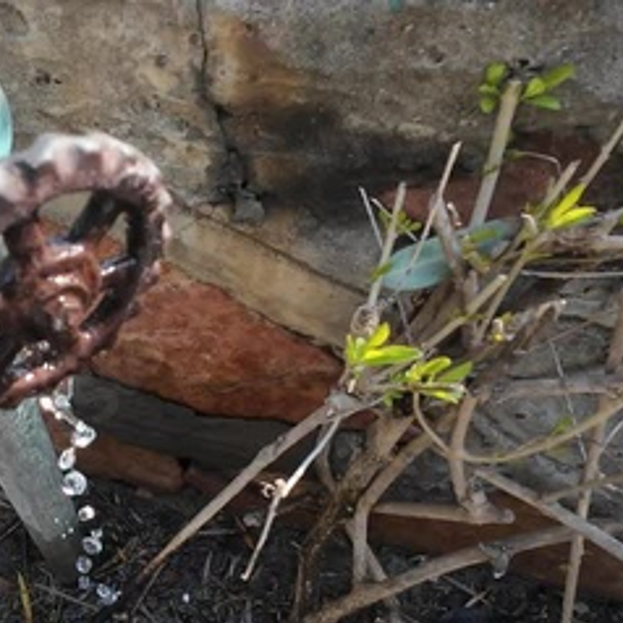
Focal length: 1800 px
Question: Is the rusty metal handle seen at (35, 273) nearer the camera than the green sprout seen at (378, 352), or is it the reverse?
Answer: rusty metal handle

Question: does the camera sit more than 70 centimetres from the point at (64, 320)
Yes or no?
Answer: No.

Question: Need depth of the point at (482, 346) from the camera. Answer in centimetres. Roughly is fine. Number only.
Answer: 53

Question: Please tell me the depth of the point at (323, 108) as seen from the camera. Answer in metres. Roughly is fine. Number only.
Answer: 0.53

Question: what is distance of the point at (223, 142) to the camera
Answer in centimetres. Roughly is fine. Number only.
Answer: 55

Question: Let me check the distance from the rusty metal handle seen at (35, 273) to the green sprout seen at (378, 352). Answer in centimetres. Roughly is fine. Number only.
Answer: 14

